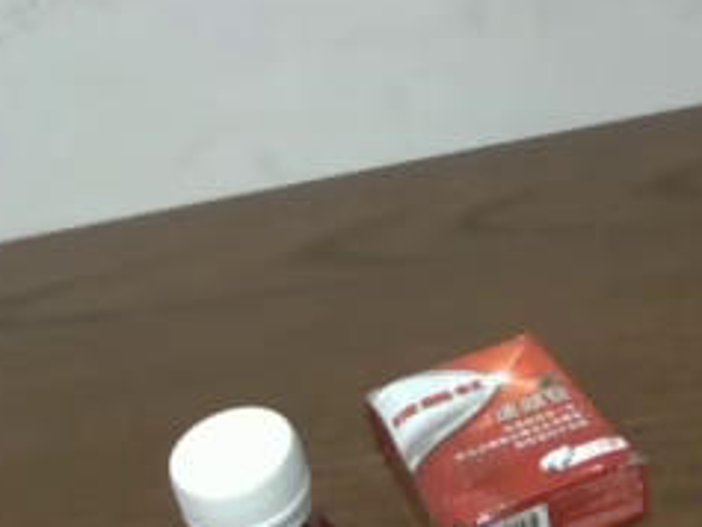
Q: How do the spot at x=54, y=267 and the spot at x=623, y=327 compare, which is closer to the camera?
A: The spot at x=623, y=327
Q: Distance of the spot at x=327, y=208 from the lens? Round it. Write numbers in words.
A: Fifty-nine centimetres
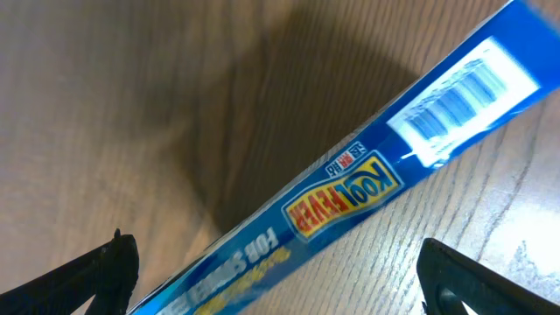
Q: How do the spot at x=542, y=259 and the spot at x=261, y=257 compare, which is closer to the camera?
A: The spot at x=261, y=257
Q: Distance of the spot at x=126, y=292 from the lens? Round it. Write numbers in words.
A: Nine centimetres
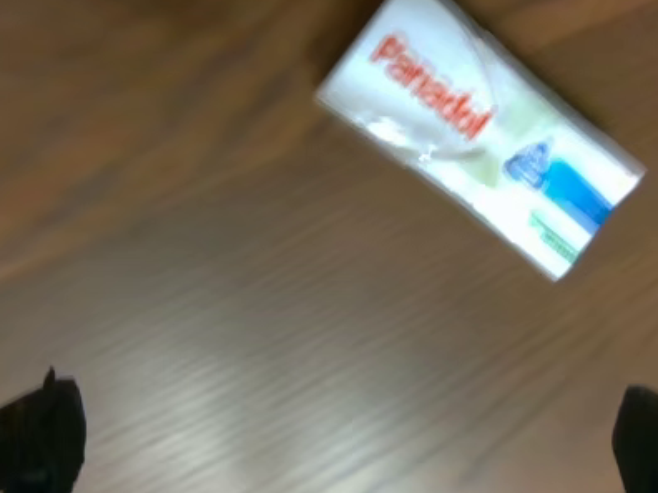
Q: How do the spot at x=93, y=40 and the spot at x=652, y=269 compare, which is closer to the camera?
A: The spot at x=93, y=40
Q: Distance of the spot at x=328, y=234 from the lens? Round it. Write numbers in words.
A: Twenty-two centimetres
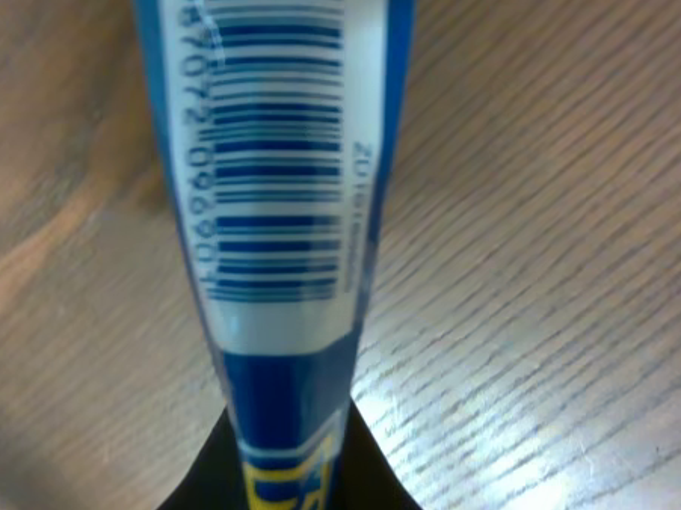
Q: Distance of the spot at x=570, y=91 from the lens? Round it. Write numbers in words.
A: Fourteen centimetres
